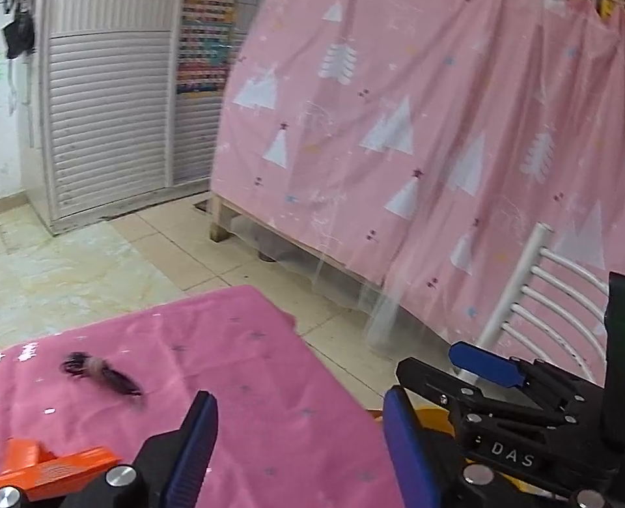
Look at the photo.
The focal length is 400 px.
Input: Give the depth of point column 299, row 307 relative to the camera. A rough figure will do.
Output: 64 inches
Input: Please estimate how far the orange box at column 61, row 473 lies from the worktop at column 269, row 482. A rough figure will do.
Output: 6 inches
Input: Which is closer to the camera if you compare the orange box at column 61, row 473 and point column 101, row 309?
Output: the orange box at column 61, row 473
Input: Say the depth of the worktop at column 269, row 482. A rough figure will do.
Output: 9 inches
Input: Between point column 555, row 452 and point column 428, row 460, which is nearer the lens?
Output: point column 428, row 460
